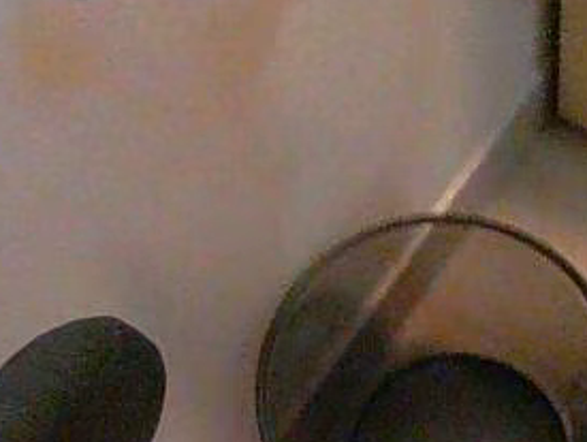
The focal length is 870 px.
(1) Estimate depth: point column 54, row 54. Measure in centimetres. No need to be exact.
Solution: 38
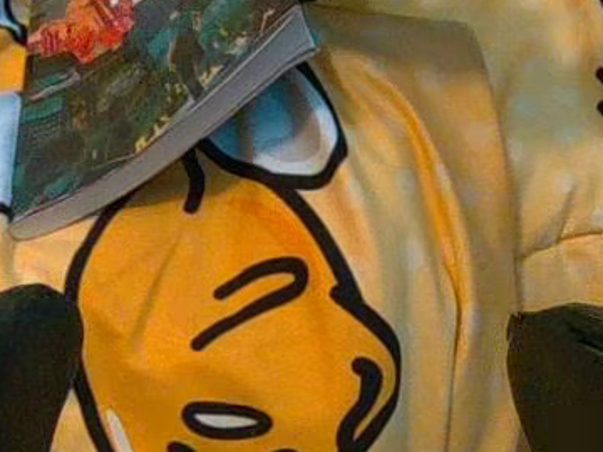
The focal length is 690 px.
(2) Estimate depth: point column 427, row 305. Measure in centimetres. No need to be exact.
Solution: 25
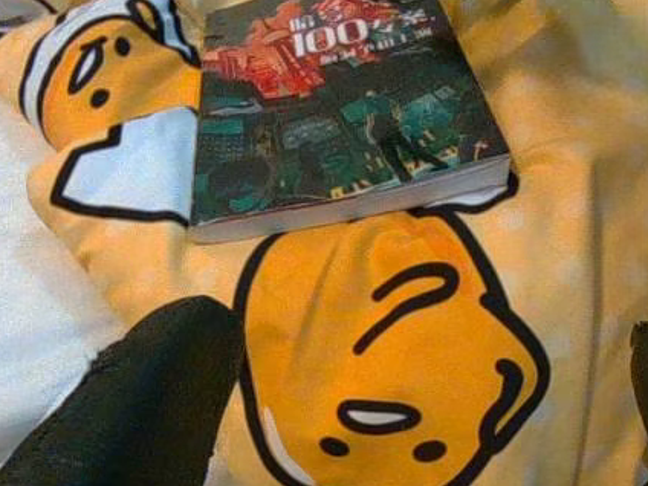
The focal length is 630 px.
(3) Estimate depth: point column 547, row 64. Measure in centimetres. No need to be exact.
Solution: 29
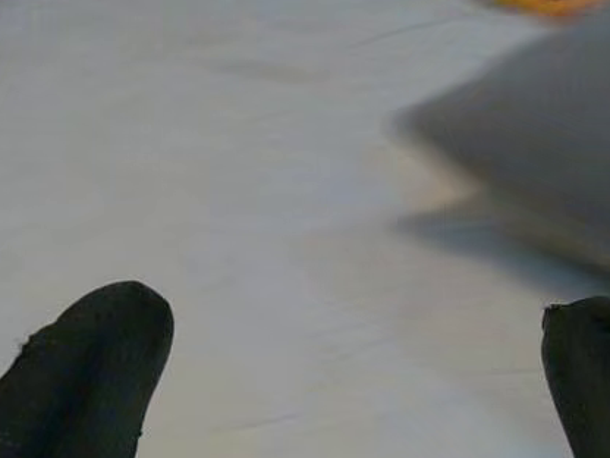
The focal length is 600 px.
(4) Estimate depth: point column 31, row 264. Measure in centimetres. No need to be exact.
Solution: 41
